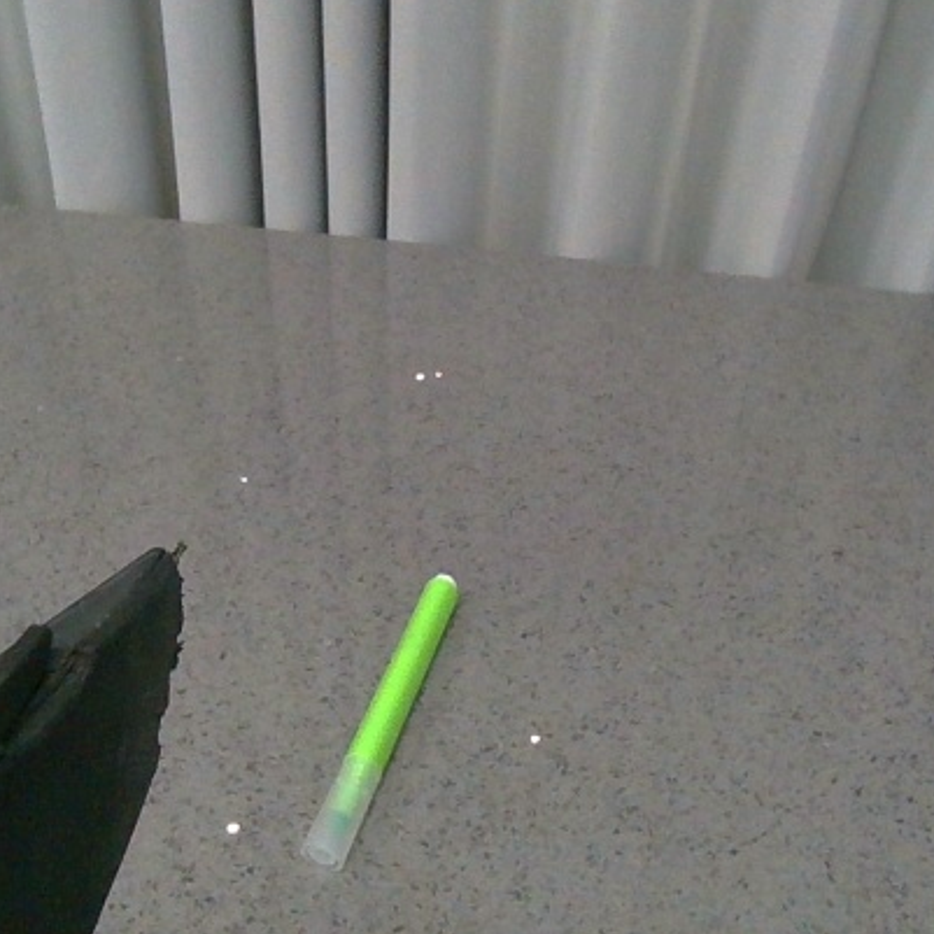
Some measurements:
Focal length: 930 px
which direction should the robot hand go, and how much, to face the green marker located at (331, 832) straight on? 2.2 in to the left, 8.6 in down
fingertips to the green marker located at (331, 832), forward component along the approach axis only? Roughly 4.7 in
